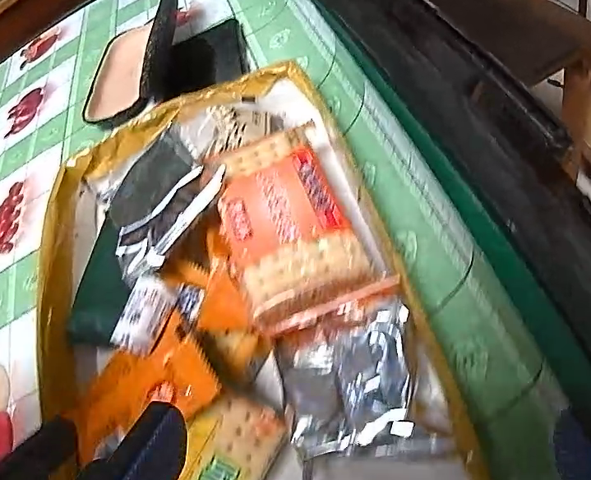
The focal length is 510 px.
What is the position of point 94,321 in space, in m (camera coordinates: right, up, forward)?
(-0.112, -0.043, 0.261)

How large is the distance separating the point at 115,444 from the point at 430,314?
154 millimetres

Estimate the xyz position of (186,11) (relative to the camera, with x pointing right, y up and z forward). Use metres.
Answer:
(-0.131, 0.260, 0.530)

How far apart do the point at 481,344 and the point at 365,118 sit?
15.6 centimetres

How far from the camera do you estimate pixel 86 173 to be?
344mm

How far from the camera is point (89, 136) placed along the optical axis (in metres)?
0.446

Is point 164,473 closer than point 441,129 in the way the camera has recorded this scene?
Yes

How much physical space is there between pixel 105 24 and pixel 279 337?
564mm

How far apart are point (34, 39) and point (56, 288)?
609 millimetres

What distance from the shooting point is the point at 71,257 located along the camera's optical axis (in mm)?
311

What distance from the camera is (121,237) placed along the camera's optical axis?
25.8cm

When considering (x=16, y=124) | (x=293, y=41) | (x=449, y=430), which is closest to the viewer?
(x=449, y=430)

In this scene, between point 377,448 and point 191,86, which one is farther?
point 191,86

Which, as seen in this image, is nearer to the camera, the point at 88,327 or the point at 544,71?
the point at 88,327

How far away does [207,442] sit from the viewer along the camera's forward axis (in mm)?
204

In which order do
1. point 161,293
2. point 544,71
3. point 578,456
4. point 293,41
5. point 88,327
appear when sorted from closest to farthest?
point 578,456
point 161,293
point 88,327
point 293,41
point 544,71

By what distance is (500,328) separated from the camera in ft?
0.640

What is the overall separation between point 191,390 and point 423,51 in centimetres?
28.6

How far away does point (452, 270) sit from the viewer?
22.3 centimetres

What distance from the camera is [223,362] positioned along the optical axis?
0.235 meters

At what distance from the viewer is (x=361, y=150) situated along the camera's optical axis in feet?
0.961

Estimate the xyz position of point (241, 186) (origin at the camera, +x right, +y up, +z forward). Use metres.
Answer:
(-0.028, 0.027, 0.253)

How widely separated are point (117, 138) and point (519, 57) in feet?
2.125
